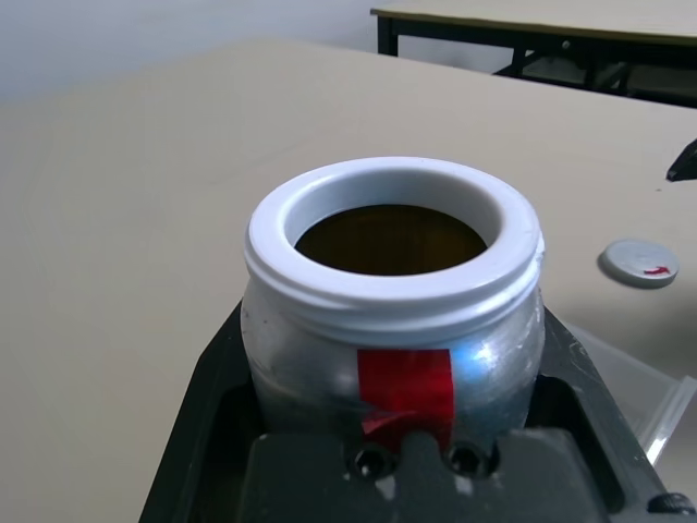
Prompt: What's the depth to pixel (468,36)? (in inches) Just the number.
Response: 46.4

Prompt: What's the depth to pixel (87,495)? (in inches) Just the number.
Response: 8.3

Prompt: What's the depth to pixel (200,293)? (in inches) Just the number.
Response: 12.8

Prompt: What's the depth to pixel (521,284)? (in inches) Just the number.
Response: 2.8

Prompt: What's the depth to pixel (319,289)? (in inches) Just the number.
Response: 2.6

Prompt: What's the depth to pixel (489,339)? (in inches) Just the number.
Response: 2.9

